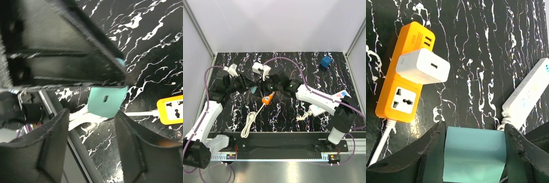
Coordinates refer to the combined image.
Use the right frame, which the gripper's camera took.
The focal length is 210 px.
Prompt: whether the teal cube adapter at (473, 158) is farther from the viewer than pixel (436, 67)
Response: No

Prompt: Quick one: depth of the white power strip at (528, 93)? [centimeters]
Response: 58.7 cm

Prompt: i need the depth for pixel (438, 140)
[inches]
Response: 4.3 in

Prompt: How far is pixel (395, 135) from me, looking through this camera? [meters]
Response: 0.341 m

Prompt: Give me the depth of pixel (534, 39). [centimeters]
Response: 69.7 cm

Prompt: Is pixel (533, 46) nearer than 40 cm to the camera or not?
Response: No

